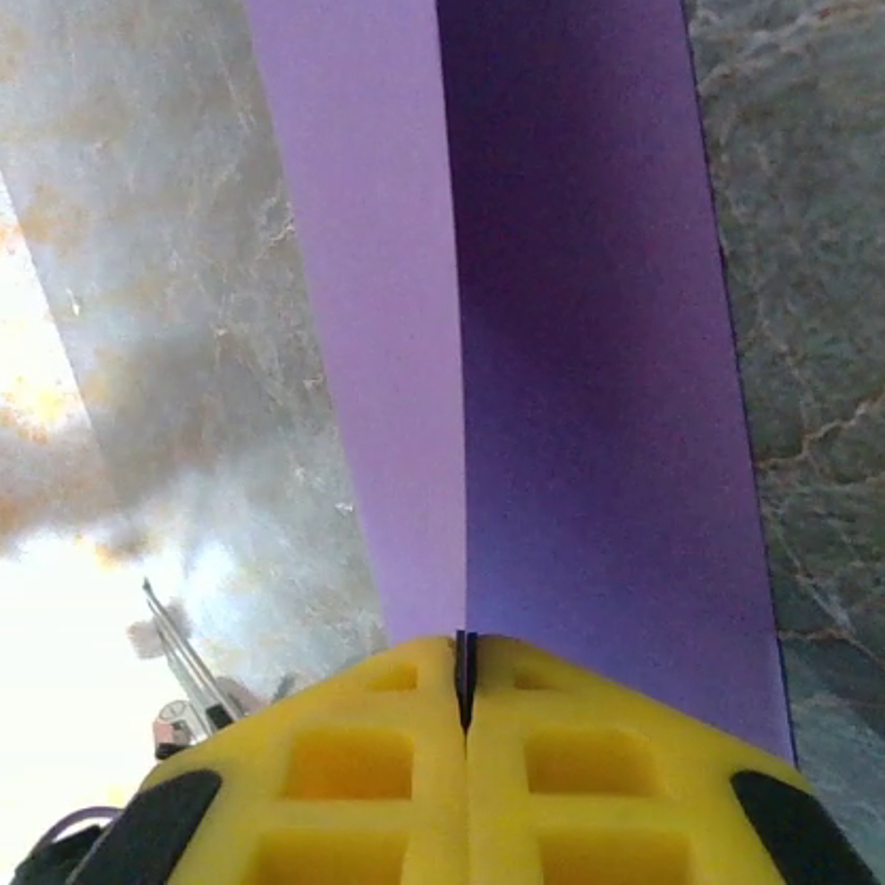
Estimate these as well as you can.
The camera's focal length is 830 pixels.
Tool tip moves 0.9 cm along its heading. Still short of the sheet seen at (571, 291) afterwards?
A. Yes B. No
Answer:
A
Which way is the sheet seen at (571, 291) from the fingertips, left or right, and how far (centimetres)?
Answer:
Right by 1.1 cm
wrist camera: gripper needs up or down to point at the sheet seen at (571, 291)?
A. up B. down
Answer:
A
